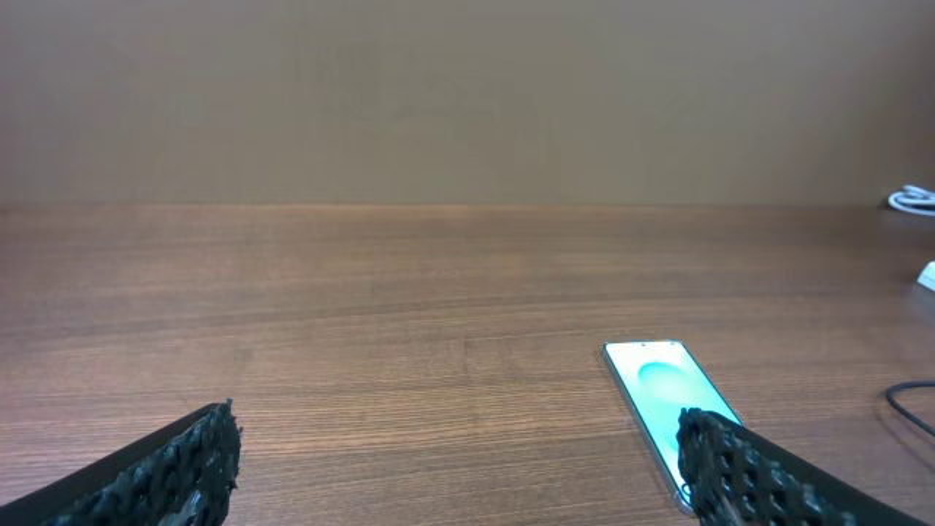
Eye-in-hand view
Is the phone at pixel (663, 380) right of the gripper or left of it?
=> right
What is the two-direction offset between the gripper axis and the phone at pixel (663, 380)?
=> right by 14.8 centimeters / down by 16.4 centimeters
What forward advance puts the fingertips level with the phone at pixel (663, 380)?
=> 21.2 centimeters
